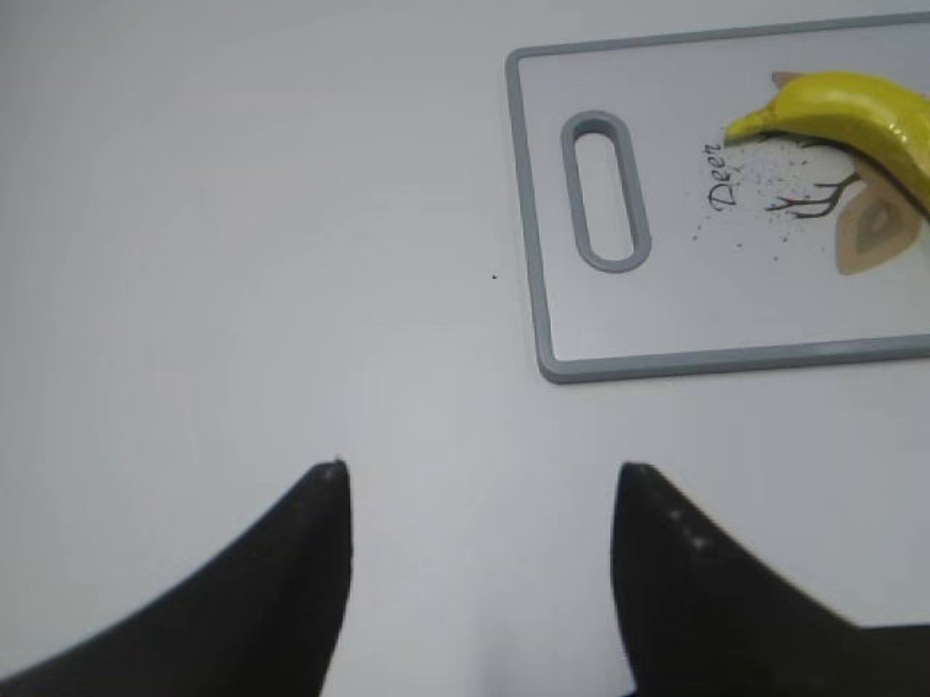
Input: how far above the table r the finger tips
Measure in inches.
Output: About 8.8 inches.
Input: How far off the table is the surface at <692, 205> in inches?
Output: About 0.0 inches.
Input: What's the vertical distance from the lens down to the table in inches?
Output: About 13.6 inches.
